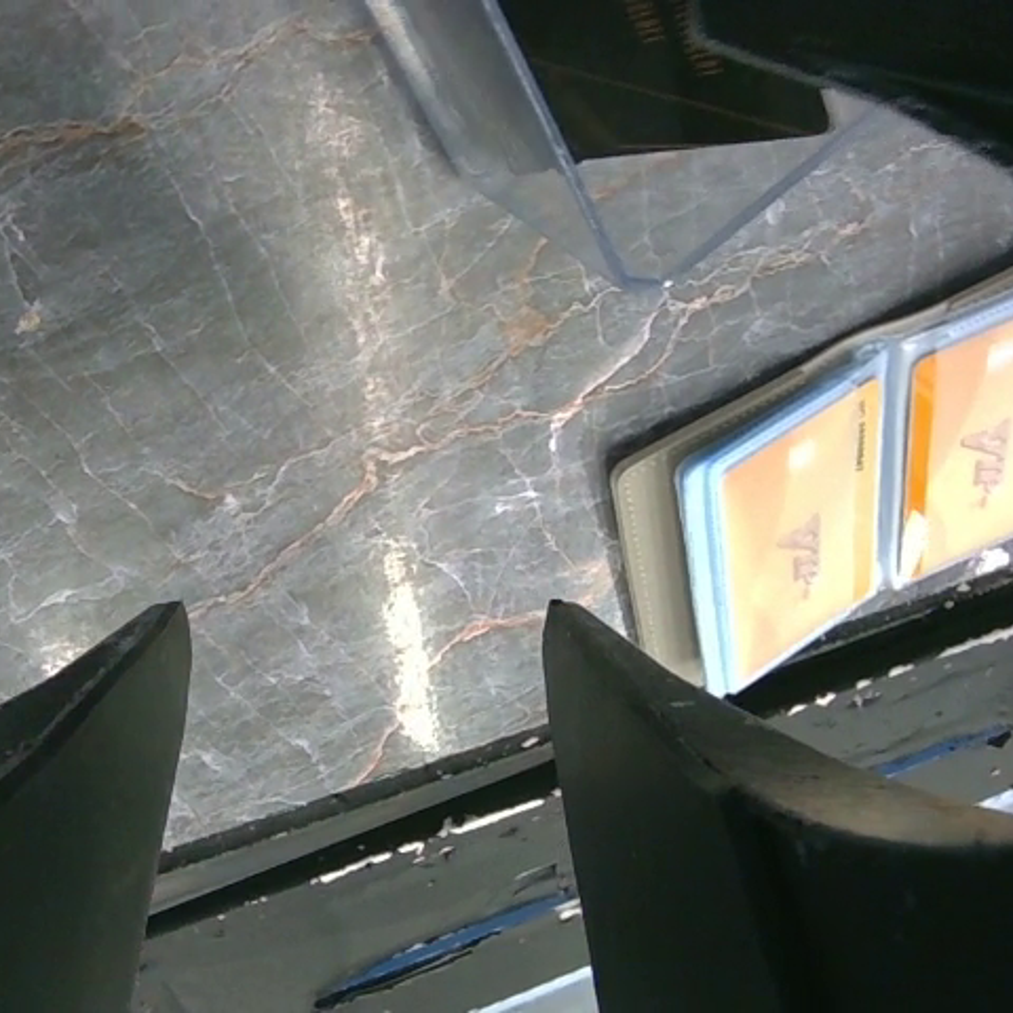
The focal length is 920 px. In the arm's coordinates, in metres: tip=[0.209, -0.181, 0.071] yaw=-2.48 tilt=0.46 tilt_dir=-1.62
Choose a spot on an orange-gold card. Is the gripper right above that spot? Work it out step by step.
Orange-gold card: at (999, 389)
Where the gripper would land: (274, 447)
Offset right in the image ~ 0.201 m
Offset up in the image ~ -0.007 m (as if seen from straight overhead; perspective puts the point's pixel above the landing spot)
Image right, in the arm's axes = (cos(yaw), sin(yaw)) = (cos(-2.48), sin(-2.48)) = (-0.789, -0.614)
Image up, in the arm's axes = (-sin(yaw), cos(yaw)) = (0.614, -0.789)
Move = offset right * image right + offset up * image up = 0.201 * (-0.789, -0.614) + (-0.007) * (0.614, -0.789) = (-0.163, -0.118) m
Goal = tip + move = (0.209, -0.181) + (-0.163, -0.118) = (0.046, -0.299) m
Distance to move = sqrt((-0.163)**2 + (-0.118)**2) = 0.201 m
Lined up (within 0.02 m)? 0.201 >= 0.02, so no
